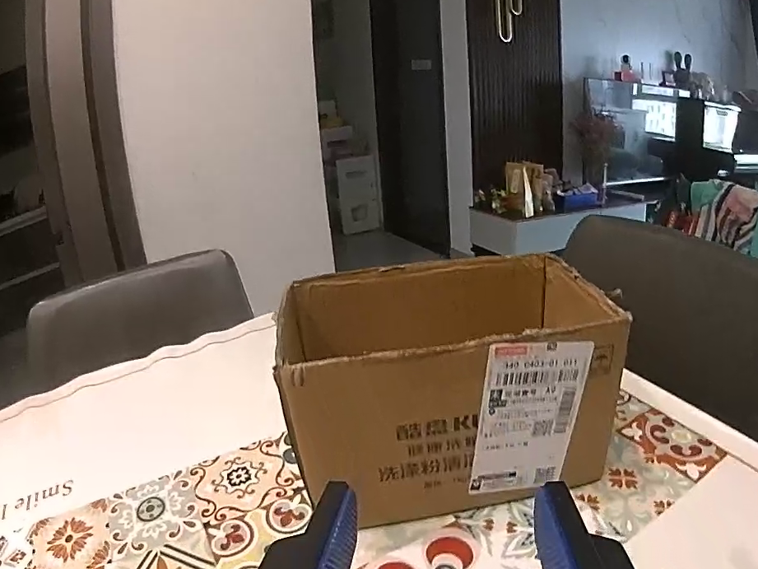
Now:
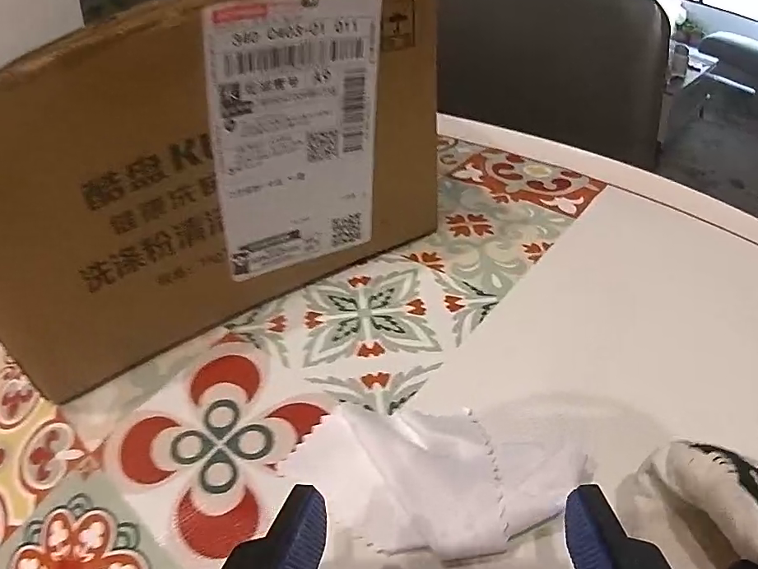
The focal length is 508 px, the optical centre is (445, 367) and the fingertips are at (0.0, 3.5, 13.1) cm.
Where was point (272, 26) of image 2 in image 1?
[528, 360]
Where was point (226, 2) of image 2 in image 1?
[504, 343]
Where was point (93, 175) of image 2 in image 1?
[405, 422]
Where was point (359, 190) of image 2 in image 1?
[557, 454]
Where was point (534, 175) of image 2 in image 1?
[678, 440]
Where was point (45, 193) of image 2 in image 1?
[373, 425]
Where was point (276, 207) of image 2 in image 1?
[507, 458]
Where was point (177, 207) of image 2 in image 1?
[449, 449]
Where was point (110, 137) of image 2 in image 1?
[421, 404]
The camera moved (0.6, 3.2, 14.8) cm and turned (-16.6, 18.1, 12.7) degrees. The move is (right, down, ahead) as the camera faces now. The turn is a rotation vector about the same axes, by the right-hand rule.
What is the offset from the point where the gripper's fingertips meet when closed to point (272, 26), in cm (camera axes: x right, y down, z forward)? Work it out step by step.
In image 1: (528, 360)
Lens distortion: too large to triangulate
Estimated depth ≈ 14.9 cm
Right of the camera ≈ -6.4 cm
Down from the camera ≈ -12.6 cm
From the fingertips = (right, down, depth) − fingertips = (-6.4, -12.6, 14.9) − (0.0, 3.5, 13.1) = (-6.4, -16.1, 1.8) cm
If I closed now, would that point be between the fingertips? no
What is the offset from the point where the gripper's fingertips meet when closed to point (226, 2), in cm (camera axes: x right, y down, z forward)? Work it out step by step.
In image 1: (504, 343)
Lens distortion: too large to triangulate
Estimated depth ≈ 13.2 cm
Right of the camera ≈ -7.7 cm
Down from the camera ≈ -12.9 cm
From the fingertips = (right, down, depth) − fingertips = (-7.7, -12.9, 13.2) − (0.0, 3.5, 13.1) = (-7.7, -16.4, 0.1) cm
If I closed now, would that point be between the fingertips? no
